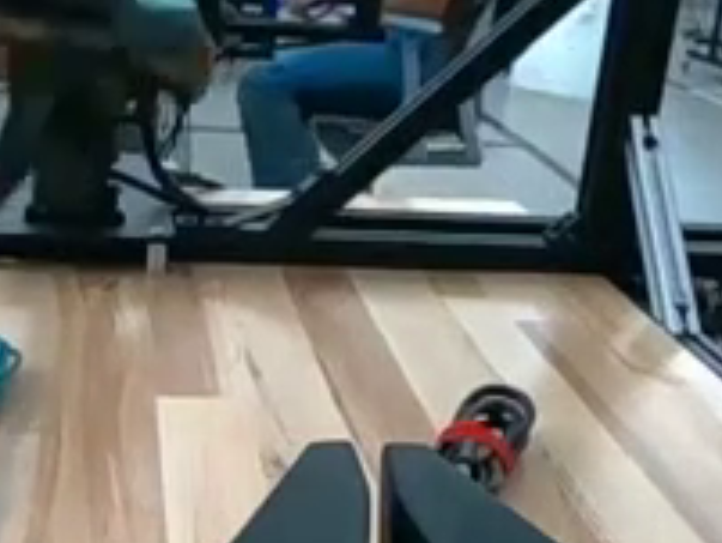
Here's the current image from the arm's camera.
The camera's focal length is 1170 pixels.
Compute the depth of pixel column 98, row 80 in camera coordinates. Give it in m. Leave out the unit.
0.730
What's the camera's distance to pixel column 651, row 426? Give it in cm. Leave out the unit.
60.7
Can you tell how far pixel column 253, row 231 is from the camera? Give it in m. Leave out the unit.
0.775
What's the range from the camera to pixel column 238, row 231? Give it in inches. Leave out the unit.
30.4
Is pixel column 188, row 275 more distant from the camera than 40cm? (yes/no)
Yes.
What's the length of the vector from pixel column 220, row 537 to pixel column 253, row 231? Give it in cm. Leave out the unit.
33.9
